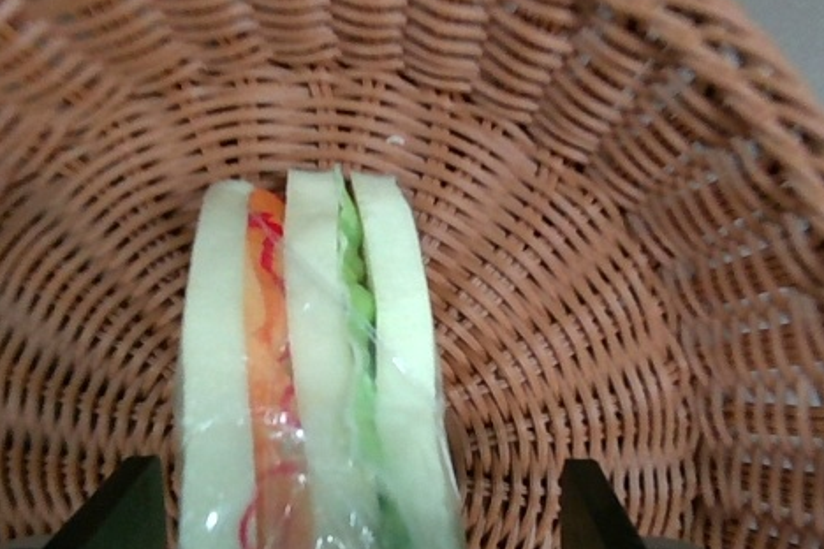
What two moves in the plane perpendicular to the gripper's axis would put the TCP in line with the wrapped triangular sandwich at <314, 439>, in millimetres? Digits only. Positive means right and up.
(-7, +25)
Report the depth value at the wrapped triangular sandwich at <314, 439>. [millimetres] Digits only.
123
